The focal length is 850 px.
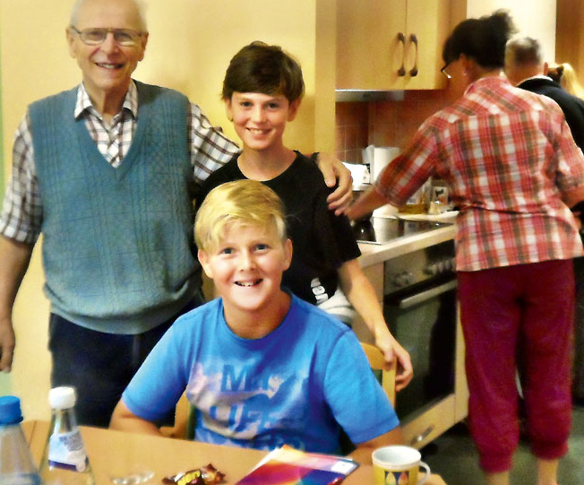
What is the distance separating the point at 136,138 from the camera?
1748 millimetres

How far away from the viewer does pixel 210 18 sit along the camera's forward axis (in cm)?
204

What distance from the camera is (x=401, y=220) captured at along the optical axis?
9.06ft

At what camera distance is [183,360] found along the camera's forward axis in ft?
4.53

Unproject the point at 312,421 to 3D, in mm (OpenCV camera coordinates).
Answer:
(32, 288, 1368)

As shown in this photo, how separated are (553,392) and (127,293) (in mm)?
1135

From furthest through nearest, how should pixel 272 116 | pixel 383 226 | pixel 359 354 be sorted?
pixel 383 226, pixel 272 116, pixel 359 354

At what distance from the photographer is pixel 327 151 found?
2.10 metres

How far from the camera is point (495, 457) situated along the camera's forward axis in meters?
2.20

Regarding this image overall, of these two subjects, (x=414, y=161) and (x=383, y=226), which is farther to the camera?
(x=383, y=226)

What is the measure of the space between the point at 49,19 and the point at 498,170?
3.69 ft

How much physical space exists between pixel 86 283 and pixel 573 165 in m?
1.25

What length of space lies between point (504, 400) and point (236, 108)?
3.49ft

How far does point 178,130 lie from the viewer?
1.80 meters

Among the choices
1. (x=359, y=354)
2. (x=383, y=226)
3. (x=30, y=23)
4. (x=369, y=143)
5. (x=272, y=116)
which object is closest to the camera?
(x=359, y=354)

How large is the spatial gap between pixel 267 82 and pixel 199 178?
11.4 inches

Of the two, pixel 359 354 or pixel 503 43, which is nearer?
pixel 359 354

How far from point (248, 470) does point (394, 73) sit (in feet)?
6.04

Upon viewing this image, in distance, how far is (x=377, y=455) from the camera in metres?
1.06

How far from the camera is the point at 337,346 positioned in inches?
52.7

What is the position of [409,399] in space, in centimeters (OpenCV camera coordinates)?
(35, 47, 254)

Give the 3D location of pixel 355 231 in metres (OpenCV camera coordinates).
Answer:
(0.18, -0.03, 2.48)

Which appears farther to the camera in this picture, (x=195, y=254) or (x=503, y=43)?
(x=503, y=43)
